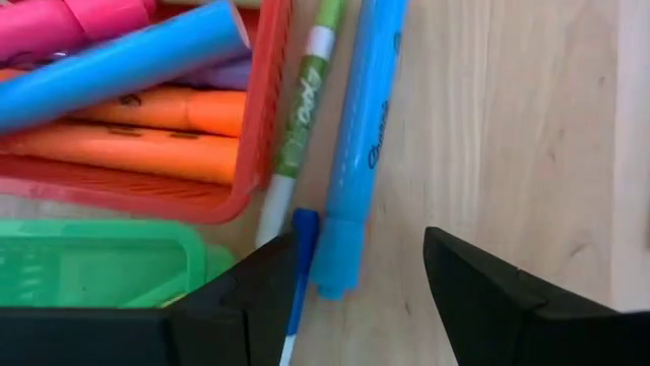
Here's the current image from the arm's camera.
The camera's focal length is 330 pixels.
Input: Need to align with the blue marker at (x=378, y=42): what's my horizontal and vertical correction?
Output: It needs 0.3 inches right and 2.4 inches up.
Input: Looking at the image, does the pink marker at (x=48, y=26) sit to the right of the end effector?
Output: No
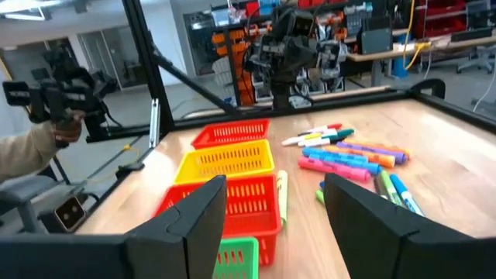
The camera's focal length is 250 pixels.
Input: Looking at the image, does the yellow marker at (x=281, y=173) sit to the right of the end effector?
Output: Yes
